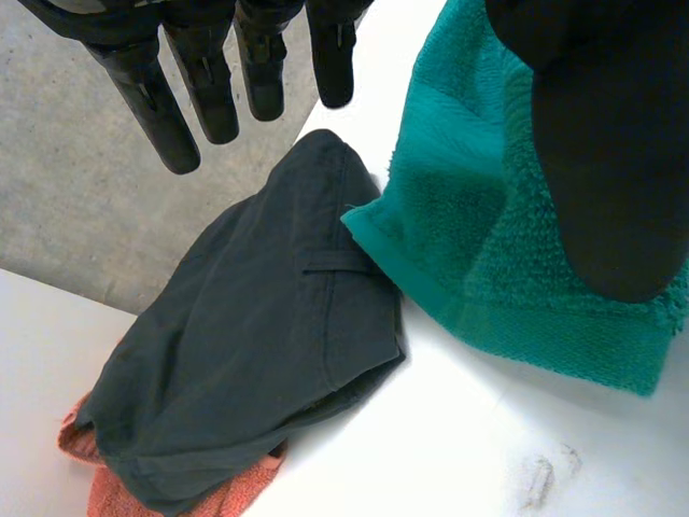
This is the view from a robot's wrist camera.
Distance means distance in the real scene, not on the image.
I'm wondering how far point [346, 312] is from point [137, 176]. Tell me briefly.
Roughly 19.1 inches in a straight line.
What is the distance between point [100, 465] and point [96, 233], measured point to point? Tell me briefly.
roughly 14.3 inches
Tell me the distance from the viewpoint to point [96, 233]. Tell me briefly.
Somewhere near 23.3 inches.
